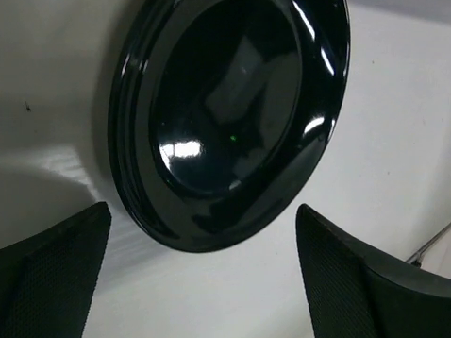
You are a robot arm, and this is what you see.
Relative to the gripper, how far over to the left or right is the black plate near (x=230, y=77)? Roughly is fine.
12 mm right.
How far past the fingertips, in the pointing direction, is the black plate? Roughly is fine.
About 54 mm.
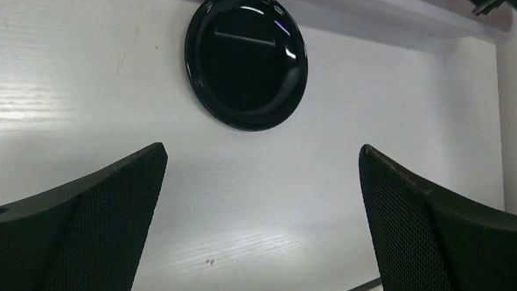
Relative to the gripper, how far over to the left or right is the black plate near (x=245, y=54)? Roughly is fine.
26 mm left.
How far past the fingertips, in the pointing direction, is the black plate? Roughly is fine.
About 193 mm.
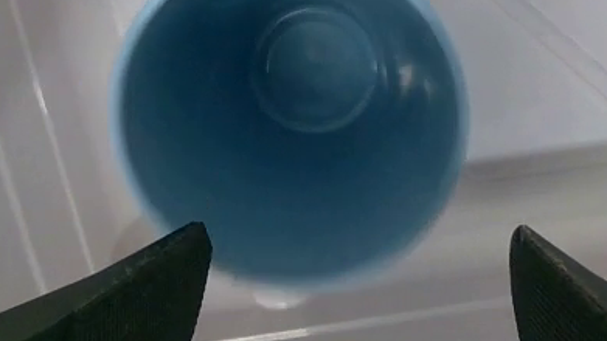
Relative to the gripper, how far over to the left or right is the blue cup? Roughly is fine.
35 mm left.
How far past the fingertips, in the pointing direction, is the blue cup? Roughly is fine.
About 114 mm.
